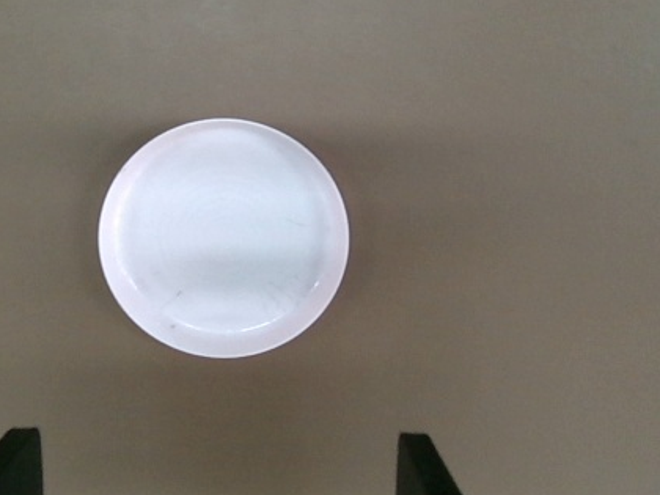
> Which way should I jog the tool to line it up with the plate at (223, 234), left or right?
Left, that's it.
> What's the end-effector-frame vertical offset between the gripper's line and the plate? In mm, please.
Should be 17 millimetres up.
> How far past the fingertips, in the pointing direction, is the plate? In mm, please.
Around 308 millimetres forward.
